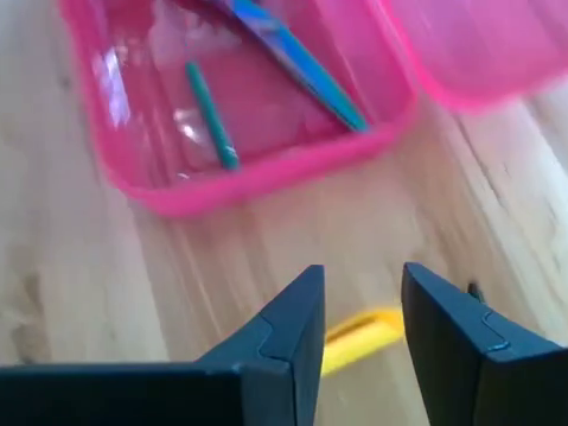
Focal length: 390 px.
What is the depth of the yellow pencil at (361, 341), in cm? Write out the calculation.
Real span ≈ 1.8 cm
Edges: (350, 318), (368, 356)
Apparent span = √((368 − 350)² + (356 − 318)²) = 42 px
Distance from the camera = focal length × real span ÷ apparent span = 390 × 1.8 ÷ 42 = 16.7 cm
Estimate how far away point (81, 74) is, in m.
0.20
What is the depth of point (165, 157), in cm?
19.1
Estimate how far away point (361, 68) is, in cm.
21.6
